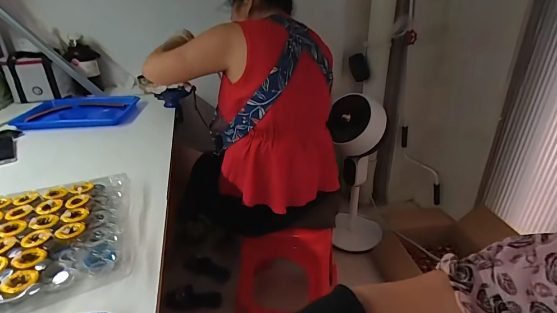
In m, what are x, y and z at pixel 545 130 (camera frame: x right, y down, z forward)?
(1.202, -0.118, 1.501)

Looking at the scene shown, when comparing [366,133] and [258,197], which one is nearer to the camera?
[258,197]

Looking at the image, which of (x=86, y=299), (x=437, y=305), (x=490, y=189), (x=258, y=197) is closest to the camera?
(x=437, y=305)

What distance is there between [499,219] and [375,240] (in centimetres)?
59.7

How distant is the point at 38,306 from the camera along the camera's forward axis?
0.436m

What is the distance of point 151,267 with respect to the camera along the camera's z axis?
19.56 inches

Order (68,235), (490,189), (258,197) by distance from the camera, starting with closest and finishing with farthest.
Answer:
(68,235) < (258,197) < (490,189)

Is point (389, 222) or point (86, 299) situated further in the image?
point (389, 222)

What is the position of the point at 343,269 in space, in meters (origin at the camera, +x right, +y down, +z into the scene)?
(0.284, 0.495, 1.459)

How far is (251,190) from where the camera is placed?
3.080ft

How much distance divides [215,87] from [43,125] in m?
0.651

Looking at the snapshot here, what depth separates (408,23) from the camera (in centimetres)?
190.1

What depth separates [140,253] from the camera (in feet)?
1.708

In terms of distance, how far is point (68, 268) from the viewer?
0.470 meters

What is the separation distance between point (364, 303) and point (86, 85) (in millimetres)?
1270

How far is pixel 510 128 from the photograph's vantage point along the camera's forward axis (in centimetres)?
154.2

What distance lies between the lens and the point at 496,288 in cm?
32.4

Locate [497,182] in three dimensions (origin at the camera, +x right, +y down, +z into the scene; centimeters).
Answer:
(105.3, 12.6, 160.5)

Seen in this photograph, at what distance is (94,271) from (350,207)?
4.635 ft

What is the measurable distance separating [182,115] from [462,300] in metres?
1.076

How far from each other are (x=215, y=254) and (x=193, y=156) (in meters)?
0.534

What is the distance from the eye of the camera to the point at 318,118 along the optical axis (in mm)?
1022

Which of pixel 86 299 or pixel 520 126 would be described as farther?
pixel 520 126
